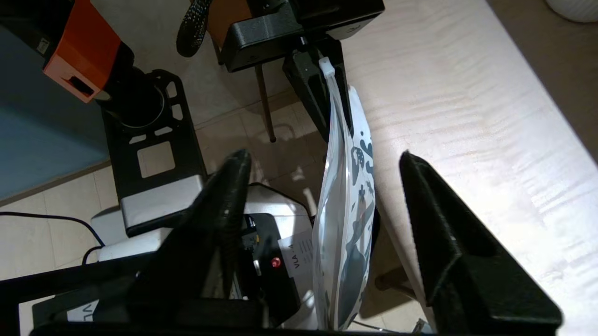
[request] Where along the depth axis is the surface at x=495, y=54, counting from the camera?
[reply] 35 cm
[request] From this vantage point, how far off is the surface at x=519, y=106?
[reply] 33 cm
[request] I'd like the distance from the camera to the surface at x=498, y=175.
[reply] 31 cm
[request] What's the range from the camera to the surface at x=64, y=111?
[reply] 87 cm
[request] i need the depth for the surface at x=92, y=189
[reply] 112 cm
